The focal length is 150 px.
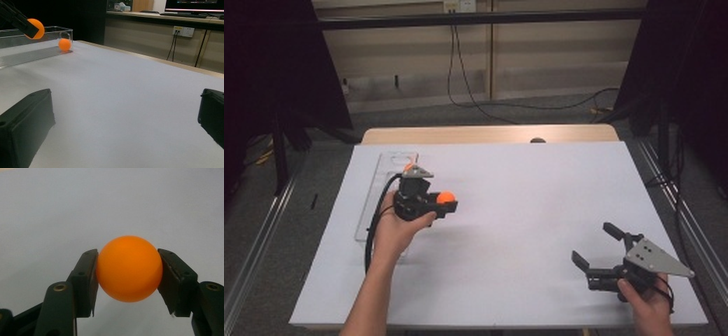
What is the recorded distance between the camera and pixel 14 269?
0.588ft

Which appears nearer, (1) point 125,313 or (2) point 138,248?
(2) point 138,248

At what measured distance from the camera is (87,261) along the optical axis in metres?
0.085

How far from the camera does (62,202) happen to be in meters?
0.245

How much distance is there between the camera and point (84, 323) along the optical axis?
164 millimetres

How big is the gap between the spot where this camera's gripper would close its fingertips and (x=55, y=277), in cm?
10.8

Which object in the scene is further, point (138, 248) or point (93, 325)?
point (93, 325)

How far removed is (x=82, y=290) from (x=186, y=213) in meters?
0.284

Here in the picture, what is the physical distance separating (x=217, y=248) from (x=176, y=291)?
24.4 centimetres

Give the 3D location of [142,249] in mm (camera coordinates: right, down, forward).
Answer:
(14, -1, 71)

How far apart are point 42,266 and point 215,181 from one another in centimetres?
43.6

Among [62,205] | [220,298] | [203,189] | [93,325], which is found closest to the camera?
[220,298]

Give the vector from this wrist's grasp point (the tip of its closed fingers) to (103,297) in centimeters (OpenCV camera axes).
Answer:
(-2.1, 4.7, 6.9)

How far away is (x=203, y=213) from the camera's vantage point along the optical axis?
0.989ft

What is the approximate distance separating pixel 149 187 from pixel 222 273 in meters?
0.207

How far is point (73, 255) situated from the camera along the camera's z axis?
0.664 feet

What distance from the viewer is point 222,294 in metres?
0.061

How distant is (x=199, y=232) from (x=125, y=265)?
0.255 metres

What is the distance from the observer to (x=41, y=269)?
185 millimetres

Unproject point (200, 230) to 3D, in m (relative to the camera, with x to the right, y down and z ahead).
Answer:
(0.161, -0.040, 0.275)

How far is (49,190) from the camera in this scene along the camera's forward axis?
252 millimetres

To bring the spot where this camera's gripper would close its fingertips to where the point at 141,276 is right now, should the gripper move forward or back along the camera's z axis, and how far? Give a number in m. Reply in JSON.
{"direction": "back", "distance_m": 0.041}

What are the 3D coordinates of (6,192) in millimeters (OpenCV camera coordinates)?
(-163, -91, 232)

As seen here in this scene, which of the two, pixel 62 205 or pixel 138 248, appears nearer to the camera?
pixel 138 248

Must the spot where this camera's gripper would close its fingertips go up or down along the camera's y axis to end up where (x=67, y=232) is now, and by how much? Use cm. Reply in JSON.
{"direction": "up", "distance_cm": 3.5}

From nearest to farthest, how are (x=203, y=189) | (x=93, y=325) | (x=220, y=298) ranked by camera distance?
(x=220, y=298) → (x=93, y=325) → (x=203, y=189)
